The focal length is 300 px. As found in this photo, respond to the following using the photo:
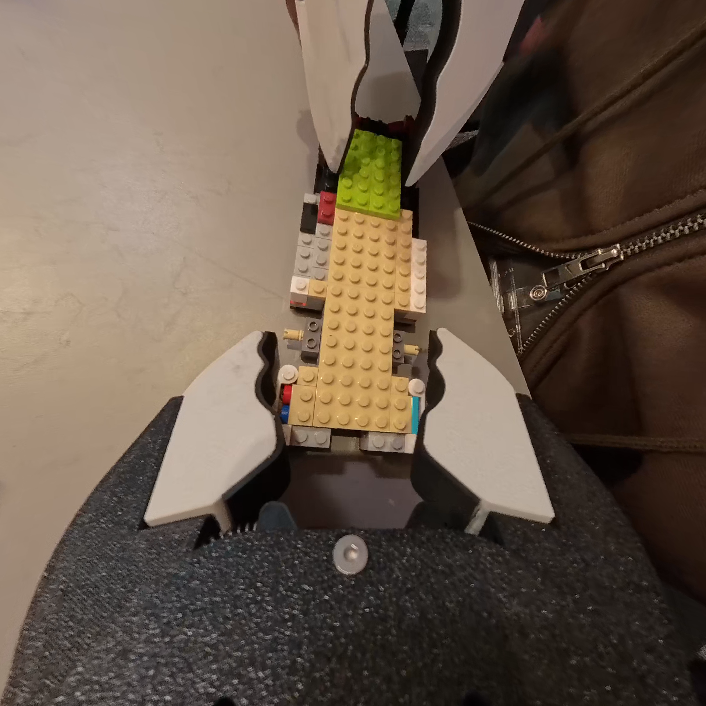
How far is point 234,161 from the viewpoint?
0.162 m

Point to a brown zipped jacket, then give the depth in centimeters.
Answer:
(611,305), 14.0 centimeters

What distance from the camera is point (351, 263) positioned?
13.9 centimetres

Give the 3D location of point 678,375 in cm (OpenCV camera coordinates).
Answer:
(13.1, 0.9, 12.0)

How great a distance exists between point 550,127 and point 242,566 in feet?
0.753

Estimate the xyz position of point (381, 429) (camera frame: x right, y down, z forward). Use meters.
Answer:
(0.012, 0.032, 0.124)

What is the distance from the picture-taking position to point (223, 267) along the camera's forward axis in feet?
0.486

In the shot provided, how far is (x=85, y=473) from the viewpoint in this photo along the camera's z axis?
0.118m

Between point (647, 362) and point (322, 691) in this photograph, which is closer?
point (322, 691)

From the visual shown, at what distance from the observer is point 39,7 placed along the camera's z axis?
0.155m

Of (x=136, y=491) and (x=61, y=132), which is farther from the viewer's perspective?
(x=61, y=132)

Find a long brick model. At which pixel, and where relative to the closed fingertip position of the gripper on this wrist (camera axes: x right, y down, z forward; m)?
[363, 305], offset (0.005, -0.012, -0.007)

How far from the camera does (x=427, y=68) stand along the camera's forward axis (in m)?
0.123

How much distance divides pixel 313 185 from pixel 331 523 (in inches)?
6.99

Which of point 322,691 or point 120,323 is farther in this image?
point 120,323

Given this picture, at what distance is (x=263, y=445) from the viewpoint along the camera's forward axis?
0.240 feet

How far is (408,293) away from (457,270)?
0.180 ft

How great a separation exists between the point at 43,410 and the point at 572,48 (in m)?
0.294

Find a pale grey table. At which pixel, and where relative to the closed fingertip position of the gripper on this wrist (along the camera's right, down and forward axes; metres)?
(133, 191), offset (-0.108, -0.070, 0.002)

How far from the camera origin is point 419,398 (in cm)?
13.1
